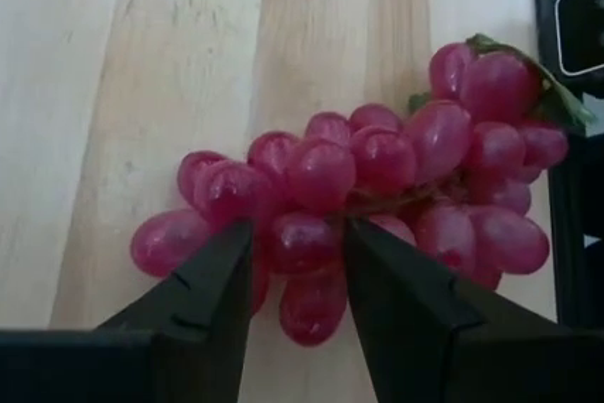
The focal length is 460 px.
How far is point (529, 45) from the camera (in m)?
0.211
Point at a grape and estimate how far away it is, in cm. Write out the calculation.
Pixel: (302, 243)
Edge pixels: (272, 243), (340, 243)
Size in the image = 340 - 272 = 68 px
Real size ≈ 1.6 cm
Distance = focal length × real size / size in the image = 460 × 1.6 / 68 = 10.8 cm
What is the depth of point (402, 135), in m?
0.120
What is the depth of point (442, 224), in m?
0.120
